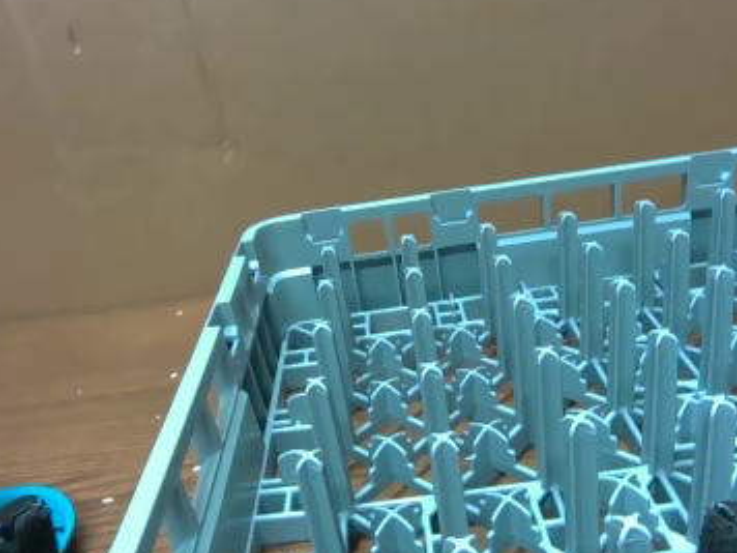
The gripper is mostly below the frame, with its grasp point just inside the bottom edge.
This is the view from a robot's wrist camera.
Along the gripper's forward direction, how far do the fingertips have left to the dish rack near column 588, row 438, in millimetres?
Still 136 mm.

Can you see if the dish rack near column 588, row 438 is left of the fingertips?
No

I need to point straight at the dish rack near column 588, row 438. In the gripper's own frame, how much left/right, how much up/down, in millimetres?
Shift 80 mm right and 85 mm down.

